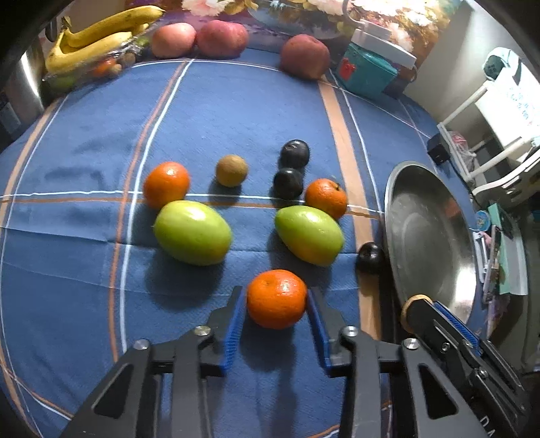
Operator: Where along the depth axis is the orange, counting from the camera? Reply in plain English.
Robot: The orange appears at a camera distance of 4.6 inches.
Operator: I'm about to grab the brown fruit. How wide is it? Reply in plain English.
Robot: The brown fruit is approximately 1.0 inches in width.
Operator: Where along the depth axis is the brown fruit, counting from the camera? Reply in plain English.
Robot: The distance from the camera to the brown fruit is 5.7 inches.
